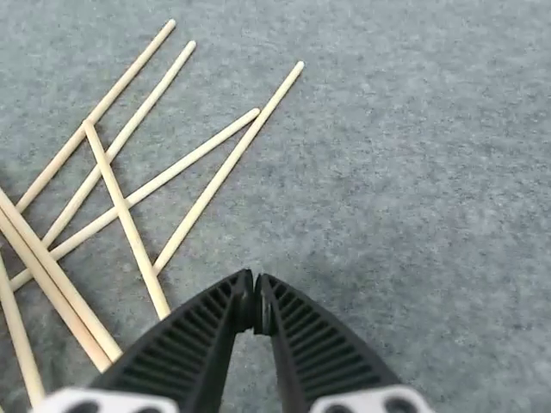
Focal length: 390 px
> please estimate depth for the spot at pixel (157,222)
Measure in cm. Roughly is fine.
About 20 centimetres.
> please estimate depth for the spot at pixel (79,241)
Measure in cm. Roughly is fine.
About 19 centimetres.
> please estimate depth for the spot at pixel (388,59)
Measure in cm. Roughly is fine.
About 27 centimetres.
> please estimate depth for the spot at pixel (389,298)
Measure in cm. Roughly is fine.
About 19 centimetres.
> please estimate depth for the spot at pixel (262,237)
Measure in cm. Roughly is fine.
About 20 centimetres.
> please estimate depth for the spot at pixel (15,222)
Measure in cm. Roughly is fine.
About 20 centimetres.
